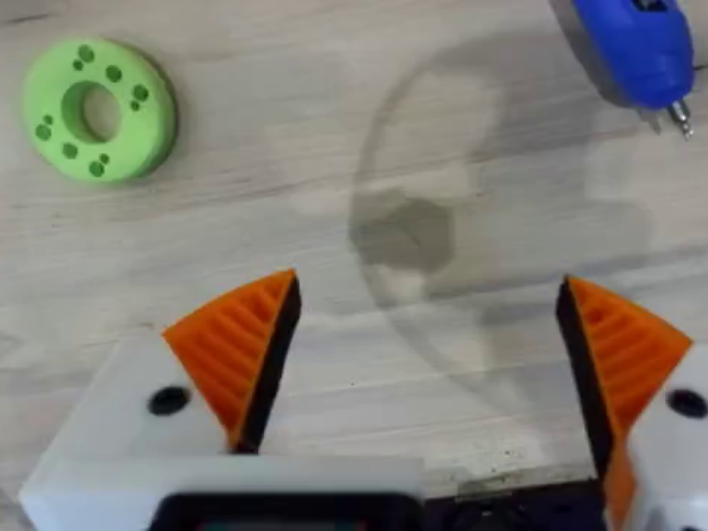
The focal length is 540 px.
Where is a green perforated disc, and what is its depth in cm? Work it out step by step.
Location: (86, 64)
Endpoints: (24, 110), (174, 110)
Span in the image = 174 - 24 = 150 px
True span ≈ 9.2 cm
Distance from the camera = focal length × true span / span in the image = 540 × 9.2 / 150 = 33.1 cm
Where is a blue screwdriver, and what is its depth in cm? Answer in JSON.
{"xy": [636, 28], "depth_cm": 29.2}
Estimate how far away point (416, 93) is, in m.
0.345
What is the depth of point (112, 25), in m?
0.343
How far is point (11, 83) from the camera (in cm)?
35.4
